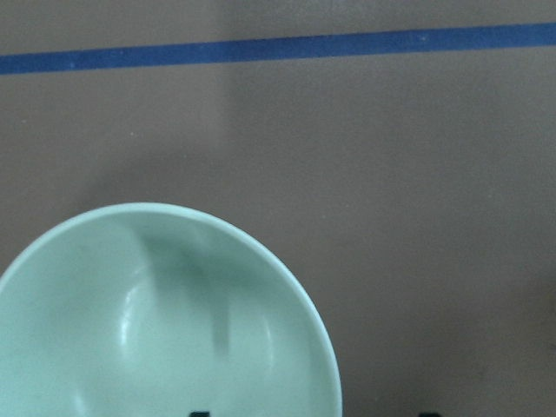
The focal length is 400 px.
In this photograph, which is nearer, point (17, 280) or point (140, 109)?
point (17, 280)

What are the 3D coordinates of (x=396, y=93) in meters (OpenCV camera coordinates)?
(0.053, -0.051, 0.181)

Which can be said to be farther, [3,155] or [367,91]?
[3,155]

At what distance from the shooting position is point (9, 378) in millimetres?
156

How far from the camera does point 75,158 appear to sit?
199mm

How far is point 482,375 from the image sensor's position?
17.9cm

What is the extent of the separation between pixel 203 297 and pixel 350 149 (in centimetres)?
9.6

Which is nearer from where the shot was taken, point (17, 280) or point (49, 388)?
point (17, 280)

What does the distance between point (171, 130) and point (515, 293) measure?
17.4cm

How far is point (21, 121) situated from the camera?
7.93 inches

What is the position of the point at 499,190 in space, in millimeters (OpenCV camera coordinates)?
(97, -7, 177)

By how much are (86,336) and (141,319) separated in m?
0.024

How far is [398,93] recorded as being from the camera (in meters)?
0.181

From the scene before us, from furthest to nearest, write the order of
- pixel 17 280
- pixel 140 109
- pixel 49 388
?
pixel 140 109 > pixel 49 388 > pixel 17 280

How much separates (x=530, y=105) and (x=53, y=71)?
0.736 ft

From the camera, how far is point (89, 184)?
198 mm

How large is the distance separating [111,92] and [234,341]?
0.133m

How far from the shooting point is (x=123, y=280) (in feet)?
0.593

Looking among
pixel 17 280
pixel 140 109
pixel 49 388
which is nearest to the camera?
pixel 17 280

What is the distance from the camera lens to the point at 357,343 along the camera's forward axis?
18.5cm

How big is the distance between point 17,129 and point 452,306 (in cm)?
22.6

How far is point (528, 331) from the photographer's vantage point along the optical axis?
177 millimetres

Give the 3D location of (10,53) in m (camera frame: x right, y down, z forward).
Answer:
(-0.135, -0.078, 0.201)
